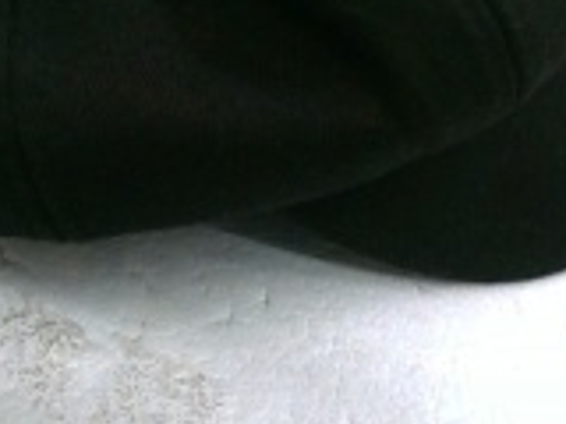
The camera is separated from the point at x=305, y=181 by 14.6 cm.
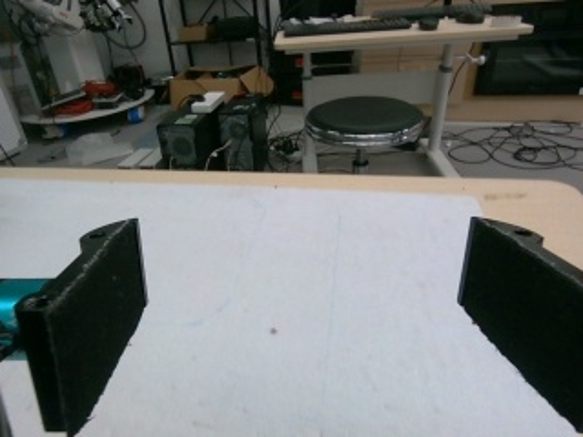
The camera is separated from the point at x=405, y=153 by 208.9 cm.
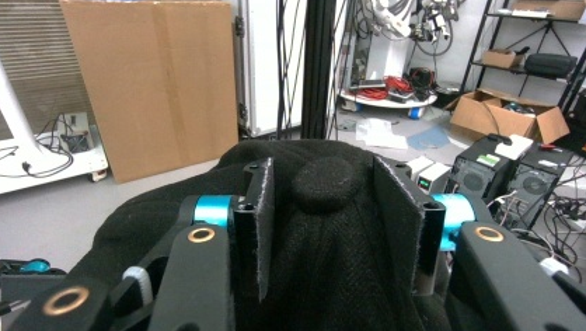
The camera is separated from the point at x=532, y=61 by 229.2 cm.
